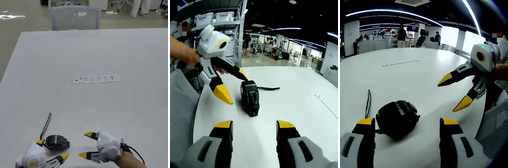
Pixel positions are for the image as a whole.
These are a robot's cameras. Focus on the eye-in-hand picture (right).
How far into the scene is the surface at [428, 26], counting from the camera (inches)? It's 230.9 in away.
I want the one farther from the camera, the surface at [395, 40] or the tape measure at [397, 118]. The surface at [395, 40], I'd say.
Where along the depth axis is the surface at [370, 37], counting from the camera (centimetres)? The depth is 327.6 cm.
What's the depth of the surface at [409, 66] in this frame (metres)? The camera is 0.464 m from the surface at [409, 66].
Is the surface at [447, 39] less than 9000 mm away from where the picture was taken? Yes.
